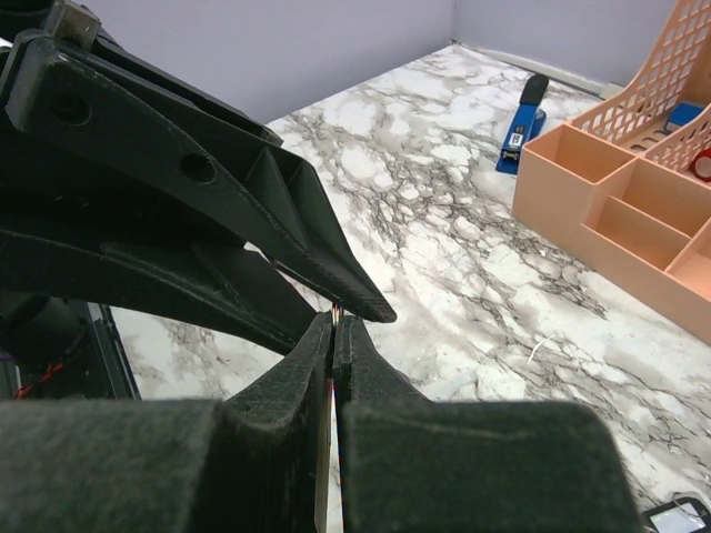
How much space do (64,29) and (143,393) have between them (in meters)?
0.352

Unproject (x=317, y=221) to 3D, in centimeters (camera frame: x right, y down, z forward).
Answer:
(-1.6, -1.9, 17.3)

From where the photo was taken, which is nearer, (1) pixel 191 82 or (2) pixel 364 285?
(2) pixel 364 285

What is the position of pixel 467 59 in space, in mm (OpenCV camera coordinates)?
(194, -370, 769)

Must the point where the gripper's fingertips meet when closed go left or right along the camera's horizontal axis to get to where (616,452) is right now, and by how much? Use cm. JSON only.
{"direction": "right", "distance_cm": 2.6}

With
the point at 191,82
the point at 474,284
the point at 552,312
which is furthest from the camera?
the point at 191,82

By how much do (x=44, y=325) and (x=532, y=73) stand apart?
0.750m

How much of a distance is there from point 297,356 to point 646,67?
538mm

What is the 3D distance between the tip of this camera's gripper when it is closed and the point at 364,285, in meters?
0.016

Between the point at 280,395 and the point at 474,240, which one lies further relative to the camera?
the point at 474,240

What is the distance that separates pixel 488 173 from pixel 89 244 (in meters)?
0.495

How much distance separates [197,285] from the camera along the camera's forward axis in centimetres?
14.0

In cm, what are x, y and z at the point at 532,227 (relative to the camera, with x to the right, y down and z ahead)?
(18.8, -4.4, 46.8)

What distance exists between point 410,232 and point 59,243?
1.303 ft

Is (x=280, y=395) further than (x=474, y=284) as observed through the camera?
No

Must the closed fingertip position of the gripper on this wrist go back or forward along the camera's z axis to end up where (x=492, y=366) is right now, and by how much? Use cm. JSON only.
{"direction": "forward", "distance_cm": 22.1}

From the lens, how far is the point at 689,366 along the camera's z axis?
1.144 ft

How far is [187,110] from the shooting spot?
13.6cm

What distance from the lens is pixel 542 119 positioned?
1.947 ft

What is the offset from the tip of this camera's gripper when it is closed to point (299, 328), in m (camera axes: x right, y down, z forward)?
(-0.014, 0.003, 0.007)

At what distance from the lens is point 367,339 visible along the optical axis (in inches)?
4.64

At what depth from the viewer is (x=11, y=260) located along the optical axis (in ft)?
0.386

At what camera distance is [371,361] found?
3.96 inches

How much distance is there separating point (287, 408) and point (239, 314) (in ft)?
0.253

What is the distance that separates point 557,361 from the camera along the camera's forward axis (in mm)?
366

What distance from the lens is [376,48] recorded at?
30.73 inches

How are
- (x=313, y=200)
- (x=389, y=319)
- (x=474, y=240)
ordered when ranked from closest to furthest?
1. (x=389, y=319)
2. (x=313, y=200)
3. (x=474, y=240)
